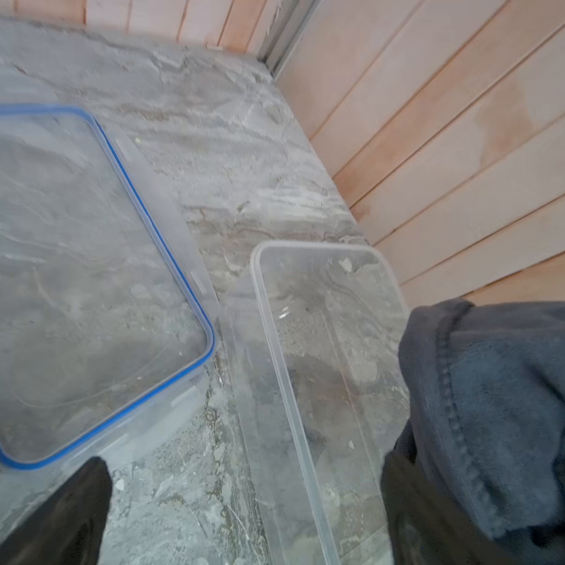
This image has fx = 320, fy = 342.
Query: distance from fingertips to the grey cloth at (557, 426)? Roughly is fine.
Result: 14 cm
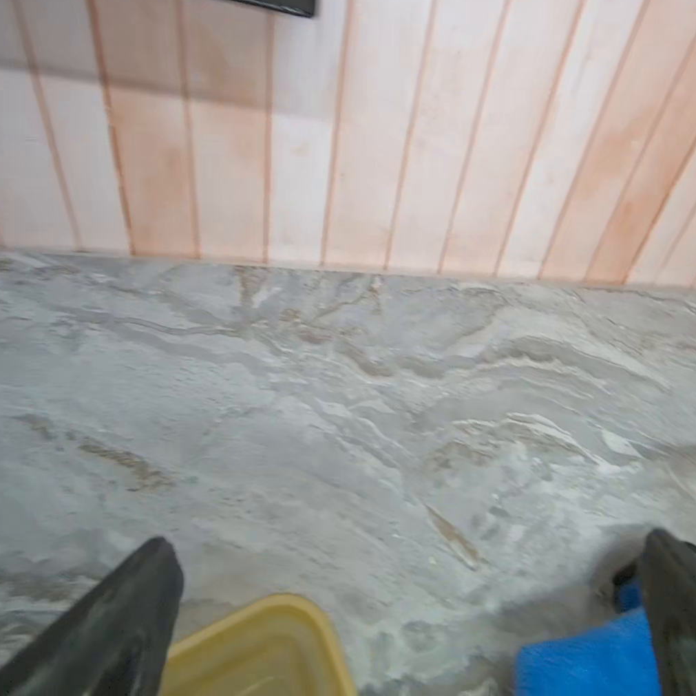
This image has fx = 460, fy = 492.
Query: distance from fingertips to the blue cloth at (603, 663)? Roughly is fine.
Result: 22 cm
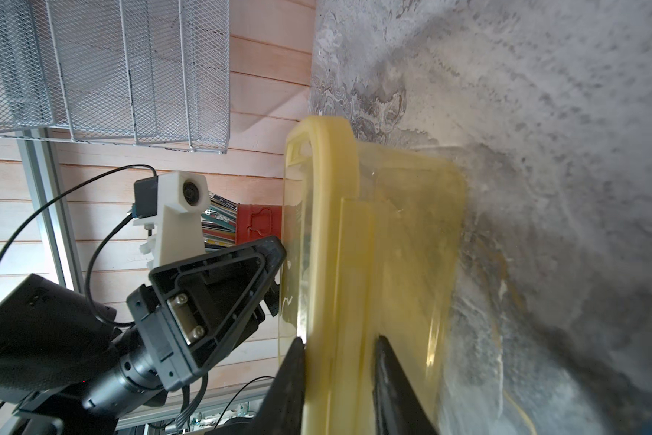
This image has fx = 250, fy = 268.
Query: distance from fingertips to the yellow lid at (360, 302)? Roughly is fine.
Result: 3 cm
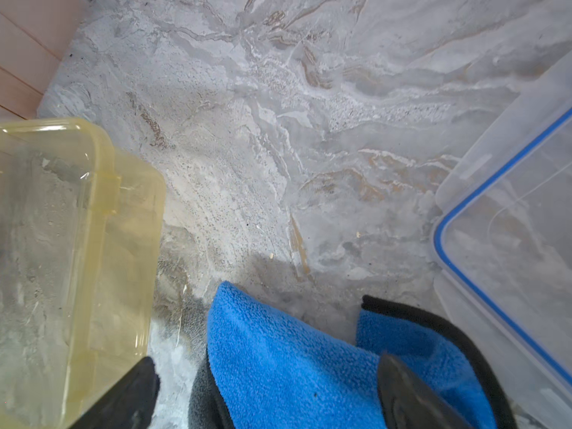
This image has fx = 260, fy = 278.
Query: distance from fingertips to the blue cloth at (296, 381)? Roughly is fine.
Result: 6 cm
